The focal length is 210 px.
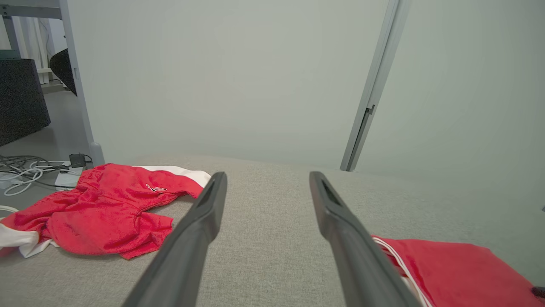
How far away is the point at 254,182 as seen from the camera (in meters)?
0.405

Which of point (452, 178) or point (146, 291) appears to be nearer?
point (146, 291)

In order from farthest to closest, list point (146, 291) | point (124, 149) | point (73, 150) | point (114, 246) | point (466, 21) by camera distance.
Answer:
point (73, 150) > point (124, 149) > point (466, 21) > point (114, 246) > point (146, 291)

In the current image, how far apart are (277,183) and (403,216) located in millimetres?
231

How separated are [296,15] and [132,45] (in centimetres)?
51.5

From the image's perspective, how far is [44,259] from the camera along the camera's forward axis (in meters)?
0.222

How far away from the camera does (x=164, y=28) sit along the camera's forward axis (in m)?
0.617

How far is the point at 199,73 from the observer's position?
0.677 metres

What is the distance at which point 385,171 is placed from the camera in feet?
2.758

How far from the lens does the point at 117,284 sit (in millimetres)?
208

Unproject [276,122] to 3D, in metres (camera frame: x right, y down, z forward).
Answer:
(0.012, -0.142, 0.748)

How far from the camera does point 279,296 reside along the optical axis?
216mm

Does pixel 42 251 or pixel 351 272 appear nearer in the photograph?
pixel 351 272

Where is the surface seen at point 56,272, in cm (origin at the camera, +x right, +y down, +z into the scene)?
(-23.2, 11.9, 21.0)

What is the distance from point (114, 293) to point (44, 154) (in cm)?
151.4

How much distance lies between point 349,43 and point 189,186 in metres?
0.633

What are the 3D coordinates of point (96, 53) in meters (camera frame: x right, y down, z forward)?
(-0.565, -0.350, 0.643)

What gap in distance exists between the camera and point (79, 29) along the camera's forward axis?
2.006 feet

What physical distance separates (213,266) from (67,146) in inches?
63.09

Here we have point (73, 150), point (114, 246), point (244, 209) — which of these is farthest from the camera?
point (73, 150)

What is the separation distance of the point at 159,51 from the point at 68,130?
1.416 metres

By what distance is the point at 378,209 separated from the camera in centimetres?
36.5

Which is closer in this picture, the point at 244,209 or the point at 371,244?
the point at 371,244
